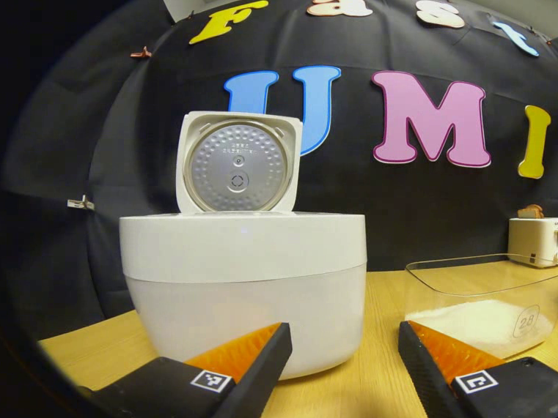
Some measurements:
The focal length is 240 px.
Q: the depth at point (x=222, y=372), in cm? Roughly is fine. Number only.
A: 8
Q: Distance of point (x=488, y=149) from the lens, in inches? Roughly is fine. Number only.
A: 17
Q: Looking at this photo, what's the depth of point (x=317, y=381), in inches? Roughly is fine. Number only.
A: 7
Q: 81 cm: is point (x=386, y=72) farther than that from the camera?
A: No
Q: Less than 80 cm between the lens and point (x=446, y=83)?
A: Yes
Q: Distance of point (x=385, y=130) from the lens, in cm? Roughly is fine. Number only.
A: 51
